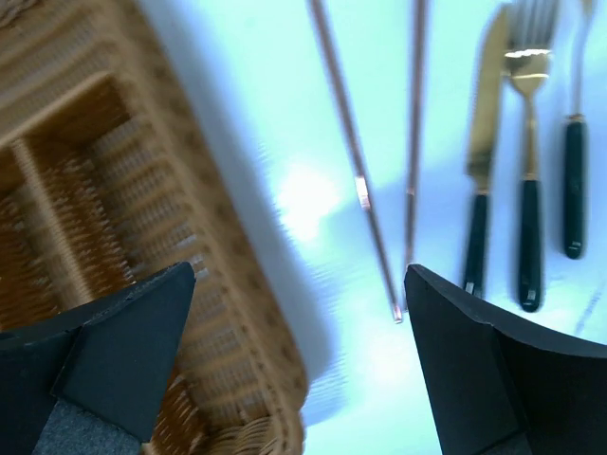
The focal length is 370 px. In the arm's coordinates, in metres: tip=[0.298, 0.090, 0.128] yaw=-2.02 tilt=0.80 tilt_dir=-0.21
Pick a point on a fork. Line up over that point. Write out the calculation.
Fork: pixel (532, 16)
Going straight down, the gripper lands at: (345, 236)
Gap right in the image ≈ 0.112 m
Gap up in the image ≈ 0.137 m
Image right, in the arm's axes = (cos(yaw), sin(yaw)) = (cos(-2.02), sin(-2.02)) = (-0.434, -0.901)
Image up, in the arm's axes = (-sin(yaw), cos(yaw)) = (0.901, -0.434)
Move = gap right × image right + gap up × image up = 0.112 × (-0.434, -0.901) + 0.137 × (0.901, -0.434) = (0.075, -0.160) m
Target = tip + move = (0.298, 0.090) + (0.075, -0.160) = (0.373, -0.070) m
Length of the move = √(0.075² + (-0.160)²) = 0.177 m
Lined up already (within 0.02 m)? 0.177 ≥ 0.02, so no
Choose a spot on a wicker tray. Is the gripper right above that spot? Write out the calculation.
Wicker tray: pixel (115, 194)
Going straight down, the gripper lands at: (345, 236)
Gap right in the image ≈ -0.176 m
Gap up in the image ≈ 0.029 m
Image right, in the arm's axes = (cos(yaw), sin(yaw)) = (cos(-2.02), sin(-2.02)) = (-0.434, -0.901)
Image up, in the arm's axes = (-sin(yaw), cos(yaw)) = (0.901, -0.434)
Move = gap right × image right + gap up × image up = -0.176 × (-0.434, -0.901) + 0.029 × (0.901, -0.434) = (0.103, 0.146) m
Target = tip + move = (0.298, 0.090) + (0.103, 0.146) = (0.401, 0.236) m
Length of the move = √(0.103² + 0.146²) = 0.179 m
Lined up (within 0.02 m)? 0.179 ≥ 0.02, so no
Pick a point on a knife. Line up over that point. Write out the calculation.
Knife: pixel (481, 144)
Going straight down, the gripper lands at: (345, 236)
Gap right in the image ≈ 0.087 m
Gap up in the image ≈ 0.062 m
Image right, in the arm's axes = (cos(yaw), sin(yaw)) = (cos(-2.02), sin(-2.02)) = (-0.434, -0.901)
Image up, in the arm's axes = (-sin(yaw), cos(yaw)) = (0.901, -0.434)
Move = gap right × image right + gap up × image up = 0.087 × (-0.434, -0.901) + 0.062 × (0.901, -0.434) = (0.018, -0.105) m
Target = tip + move = (0.298, 0.090) + (0.018, -0.105) = (0.316, -0.015) m
Length of the move = √(0.018² + (-0.105)²) = 0.107 m
Lined up already (within 0.02 m)? 0.107 ≥ 0.02, so no
